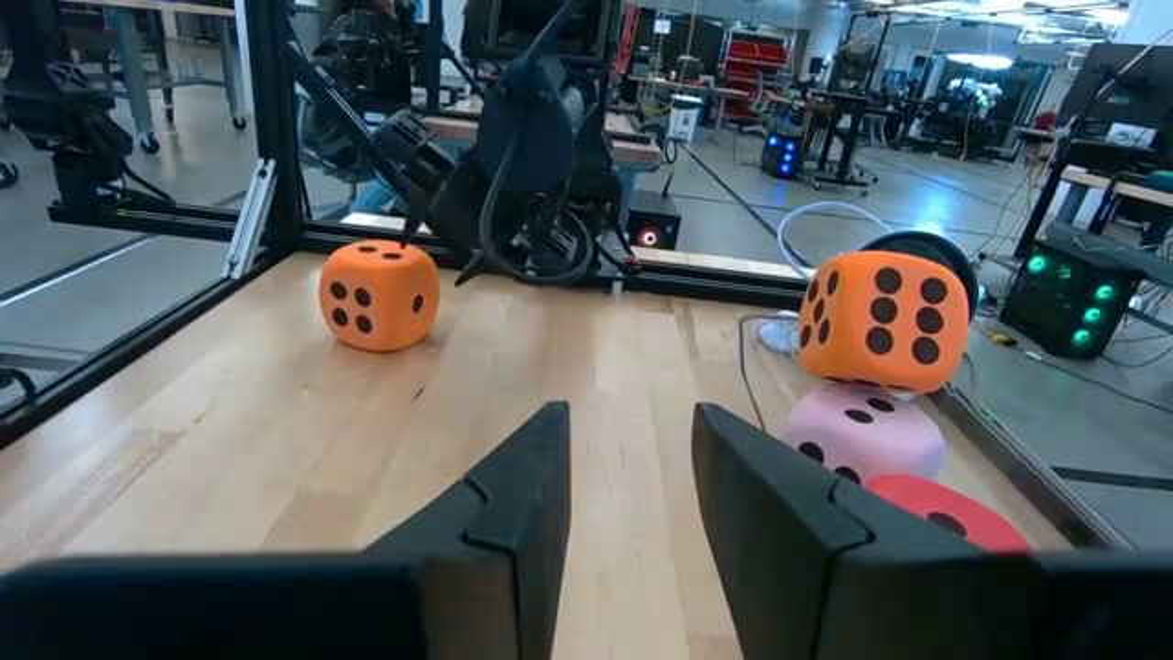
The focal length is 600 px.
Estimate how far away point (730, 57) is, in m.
4.994
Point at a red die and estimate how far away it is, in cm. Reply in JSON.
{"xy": [930, 501], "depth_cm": 29.4}
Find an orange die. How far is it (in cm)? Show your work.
Position in the image: (380, 277)
Edges: (319, 296), (437, 296)
Size in pixels = 437 - 319 = 118 px
Actual size: about 10.0 cm
Distance from the camera = focal length * actual size / size in pixels = 600 * 10.0 / 118 = 50.8 cm
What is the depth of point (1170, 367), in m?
2.869
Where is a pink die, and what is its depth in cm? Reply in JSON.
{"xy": [853, 428], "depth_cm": 35.4}
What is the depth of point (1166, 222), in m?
3.149
